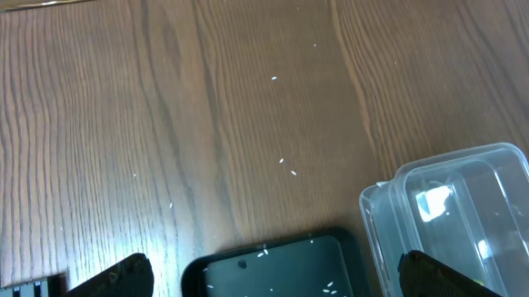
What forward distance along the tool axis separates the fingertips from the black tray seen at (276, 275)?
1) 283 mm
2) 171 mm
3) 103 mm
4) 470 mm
2) 171 mm
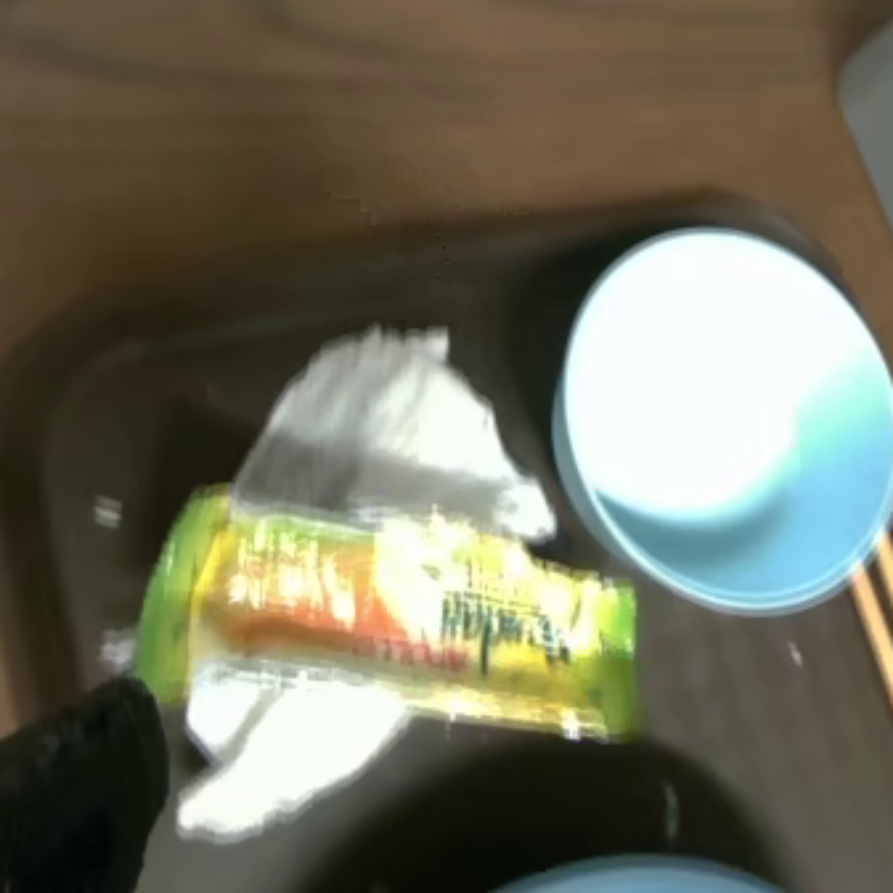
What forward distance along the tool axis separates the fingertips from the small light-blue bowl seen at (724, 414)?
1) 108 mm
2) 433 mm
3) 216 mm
3) 216 mm
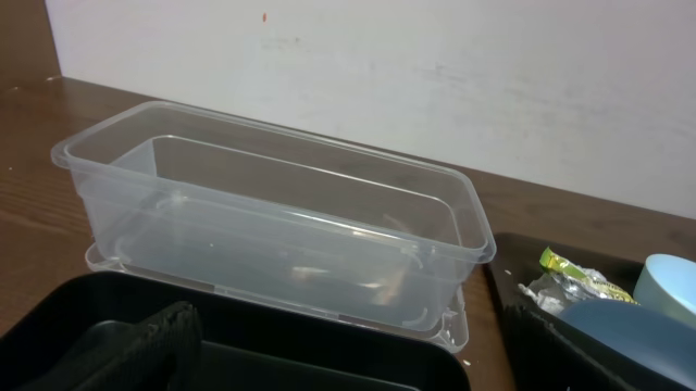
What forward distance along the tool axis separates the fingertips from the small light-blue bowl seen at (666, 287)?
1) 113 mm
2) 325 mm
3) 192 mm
3) 192 mm
